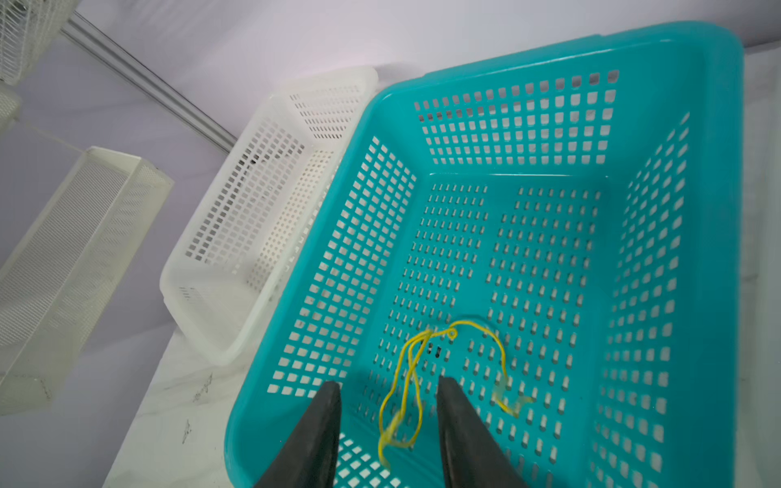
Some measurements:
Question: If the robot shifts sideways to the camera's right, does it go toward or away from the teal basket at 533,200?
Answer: toward

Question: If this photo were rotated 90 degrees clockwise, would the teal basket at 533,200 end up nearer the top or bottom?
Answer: bottom

